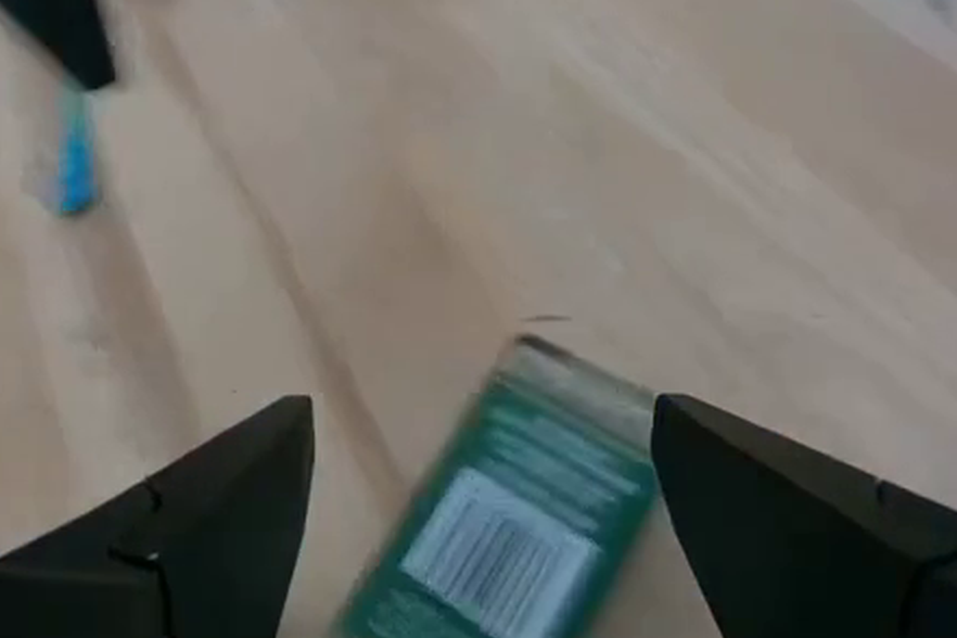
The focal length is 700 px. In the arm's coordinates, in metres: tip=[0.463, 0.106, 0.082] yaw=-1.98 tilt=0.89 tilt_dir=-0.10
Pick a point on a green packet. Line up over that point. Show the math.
Green packet: at (476, 602)
Spot straight below the gripper: (526, 468)
Error right in the picture ~ -0.012 m
Error up in the picture ~ -0.024 m
Picture right, in the arm's axes = (cos(yaw), sin(yaw)) = (cos(-1.98), sin(-1.98)) = (-0.398, -0.917)
Picture up, in the arm's axes = (-sin(yaw), cos(yaw)) = (0.917, -0.398)
Move = error right * picture right + error up * picture up = -0.012 * (-0.398, -0.917) + (-0.024) * (0.917, -0.398) = (-0.017, 0.021) m
Goal = tip + move = (0.463, 0.106) + (-0.017, 0.021) = (0.446, 0.127) m
Length of the move = sqrt((-0.017)**2 + 0.021**2) = 0.027 m
Lined up before the move (within 0.02 m)? 0.027 >= 0.02, so no
